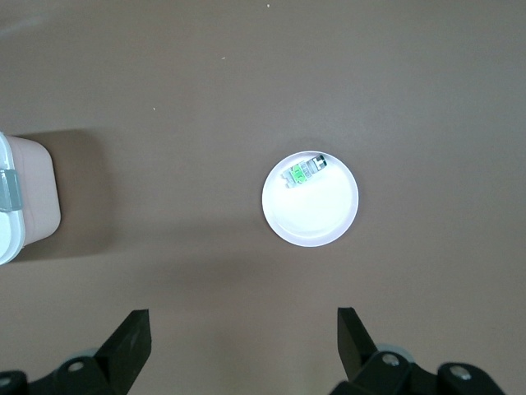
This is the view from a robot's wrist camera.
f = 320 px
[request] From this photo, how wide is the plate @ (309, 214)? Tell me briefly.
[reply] 184 mm or so.
